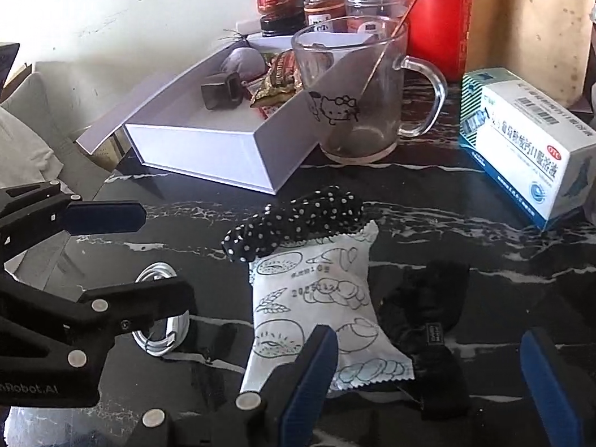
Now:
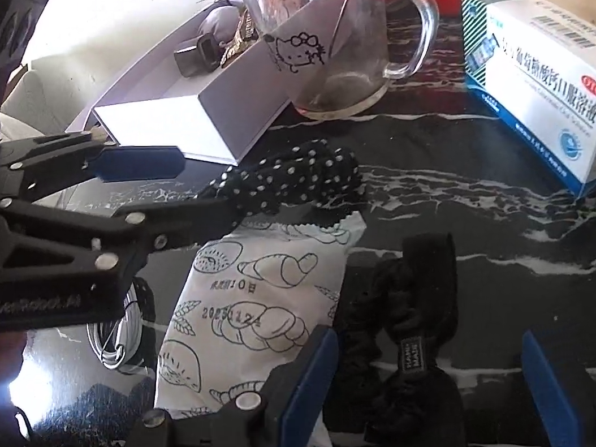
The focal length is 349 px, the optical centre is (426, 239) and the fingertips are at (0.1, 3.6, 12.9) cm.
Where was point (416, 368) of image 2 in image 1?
[437, 342]
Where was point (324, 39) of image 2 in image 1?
[359, 101]
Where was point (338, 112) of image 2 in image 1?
[359, 159]
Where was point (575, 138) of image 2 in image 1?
[541, 188]
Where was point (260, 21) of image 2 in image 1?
[306, 79]
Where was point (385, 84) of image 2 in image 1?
[396, 139]
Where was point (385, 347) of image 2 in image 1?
[413, 326]
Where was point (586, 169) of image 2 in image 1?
[548, 210]
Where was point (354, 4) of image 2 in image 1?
[381, 75]
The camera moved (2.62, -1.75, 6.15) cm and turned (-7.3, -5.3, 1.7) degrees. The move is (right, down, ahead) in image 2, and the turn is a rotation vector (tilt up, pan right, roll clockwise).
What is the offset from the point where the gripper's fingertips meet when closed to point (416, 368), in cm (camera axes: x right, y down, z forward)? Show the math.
Same point in image 1: (437, 342)
Lens distortion: small
Without the rotation = (437, 342) rotated by (7.3, 5.3, -1.7) degrees = (471, 295)
Disparity in y = 295 - 368 = -73 px
Pixels from centre = 295 - 239 = 56 px
Depth = (focal length * move down - pixels from centre * move ahead) / disparity = (349 * (-1.75) - 56 * 6.15) / (-73) = (-610.75 - 344.4) / (-73) = -955.15 / (-73) = 13.1 cm
Right of the camera ≈ -0.4 cm
Down from the camera ≈ 5.1 cm
Offset = (right, down, depth) - fingertips = (-0.4, 5.1, 13.1) - (0.1, 3.6, 12.9) = (-0.5, 1.5, 0.2) cm
Between the fingers? maybe
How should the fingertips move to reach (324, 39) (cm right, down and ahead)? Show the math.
Same point in image 1: (359, 101)
Lens distortion: too large to triangulate
Depth ≈ 16.1 cm
Right of the camera ≈ -5.6 cm
Down from the camera ≈ -10.9 cm
Offset = (right, down, depth) - fingertips = (-5.6, -10.9, 16.1) - (0.1, 3.6, 12.9) = (-5.7, -14.5, 3.2) cm
Between the fingers? no
